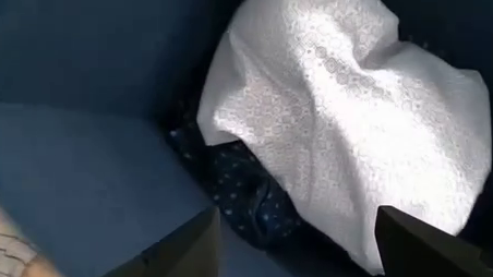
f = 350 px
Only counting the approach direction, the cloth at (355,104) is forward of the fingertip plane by 14 centimetres.
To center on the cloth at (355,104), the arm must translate right.
